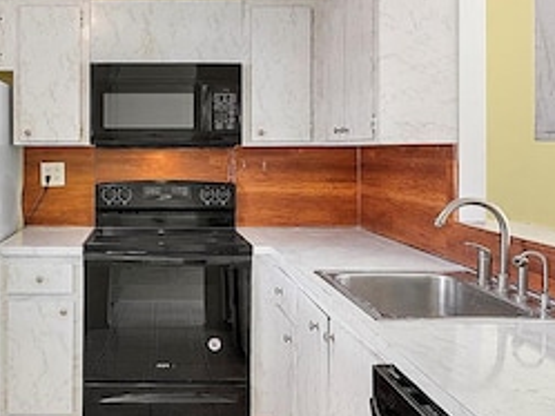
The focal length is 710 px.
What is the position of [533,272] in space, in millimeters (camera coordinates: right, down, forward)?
(749, 185, 2318)

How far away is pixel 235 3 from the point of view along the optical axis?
3.54 m

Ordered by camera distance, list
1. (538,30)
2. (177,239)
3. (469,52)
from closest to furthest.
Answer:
1. (538,30)
2. (469,52)
3. (177,239)

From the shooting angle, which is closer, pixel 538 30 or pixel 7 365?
pixel 538 30

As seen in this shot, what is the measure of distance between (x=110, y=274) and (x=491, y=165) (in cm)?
164

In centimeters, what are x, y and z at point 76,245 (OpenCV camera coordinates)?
(-93, 17, 317)

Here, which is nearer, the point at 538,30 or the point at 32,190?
the point at 538,30

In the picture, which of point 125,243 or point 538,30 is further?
point 125,243

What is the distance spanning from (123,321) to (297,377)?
86 centimetres

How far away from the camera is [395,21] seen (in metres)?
2.77

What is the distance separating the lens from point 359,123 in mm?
2999

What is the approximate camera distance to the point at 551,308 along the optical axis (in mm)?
2123

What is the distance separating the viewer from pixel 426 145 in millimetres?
3097

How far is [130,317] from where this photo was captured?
3.15m

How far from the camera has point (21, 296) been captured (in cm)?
308

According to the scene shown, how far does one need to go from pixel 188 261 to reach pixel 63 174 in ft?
3.37

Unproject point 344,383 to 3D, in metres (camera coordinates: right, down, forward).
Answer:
(0.17, 0.49, 2.11)

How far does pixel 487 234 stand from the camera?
260 centimetres

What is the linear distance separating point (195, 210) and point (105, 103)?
2.54 feet

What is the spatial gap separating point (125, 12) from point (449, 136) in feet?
5.53

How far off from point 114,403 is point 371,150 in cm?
182

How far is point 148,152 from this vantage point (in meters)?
3.76

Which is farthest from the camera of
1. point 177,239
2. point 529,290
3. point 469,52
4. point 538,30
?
point 177,239
